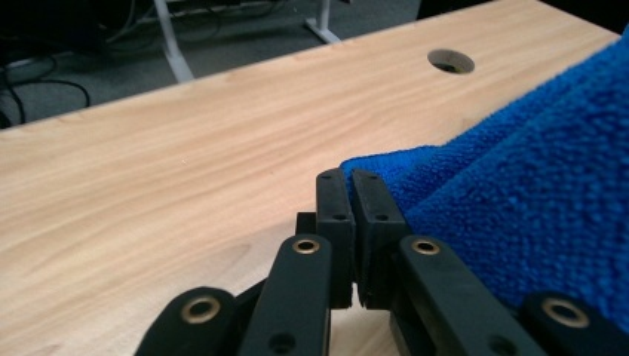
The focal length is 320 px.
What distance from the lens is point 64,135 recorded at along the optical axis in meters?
0.237

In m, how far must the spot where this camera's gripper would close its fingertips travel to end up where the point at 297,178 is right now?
0.113

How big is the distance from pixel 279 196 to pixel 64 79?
5.038 ft

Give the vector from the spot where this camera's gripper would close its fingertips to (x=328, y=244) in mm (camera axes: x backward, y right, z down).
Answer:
(41, -7, 7)

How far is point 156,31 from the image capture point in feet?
5.230

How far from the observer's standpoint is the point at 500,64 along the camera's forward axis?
343 millimetres

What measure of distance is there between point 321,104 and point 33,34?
5.037ft

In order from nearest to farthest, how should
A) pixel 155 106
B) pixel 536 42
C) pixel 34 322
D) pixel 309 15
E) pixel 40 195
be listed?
pixel 34 322 → pixel 40 195 → pixel 155 106 → pixel 536 42 → pixel 309 15

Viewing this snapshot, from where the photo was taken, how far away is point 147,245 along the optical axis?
18.6 cm

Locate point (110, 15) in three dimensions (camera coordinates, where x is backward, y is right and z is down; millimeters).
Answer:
(-1508, -967, -770)

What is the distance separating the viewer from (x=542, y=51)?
1.209 ft

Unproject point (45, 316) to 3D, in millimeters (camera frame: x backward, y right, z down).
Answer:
(-158, -133, 68)

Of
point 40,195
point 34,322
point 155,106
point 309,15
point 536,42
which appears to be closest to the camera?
point 34,322

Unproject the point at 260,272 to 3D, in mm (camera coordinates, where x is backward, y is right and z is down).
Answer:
(-180, -31, 52)

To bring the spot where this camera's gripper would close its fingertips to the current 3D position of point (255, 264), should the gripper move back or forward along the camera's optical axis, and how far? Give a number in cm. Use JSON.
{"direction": "forward", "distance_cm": 6.9}

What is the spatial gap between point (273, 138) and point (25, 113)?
4.527 ft

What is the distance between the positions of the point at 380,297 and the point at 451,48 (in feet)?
1.168

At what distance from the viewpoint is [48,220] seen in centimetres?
19.2

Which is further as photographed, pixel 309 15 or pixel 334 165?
pixel 309 15

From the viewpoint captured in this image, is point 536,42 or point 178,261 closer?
point 178,261

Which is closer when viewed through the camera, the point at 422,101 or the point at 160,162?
the point at 160,162

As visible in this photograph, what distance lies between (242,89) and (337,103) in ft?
0.279

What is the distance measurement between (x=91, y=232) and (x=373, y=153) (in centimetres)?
19.2

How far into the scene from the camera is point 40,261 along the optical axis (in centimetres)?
17.6

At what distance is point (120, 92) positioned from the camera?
127.5 centimetres

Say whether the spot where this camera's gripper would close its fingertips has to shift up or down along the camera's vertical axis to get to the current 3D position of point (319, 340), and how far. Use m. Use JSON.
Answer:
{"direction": "down", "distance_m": 0.017}

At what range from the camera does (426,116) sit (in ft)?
0.914
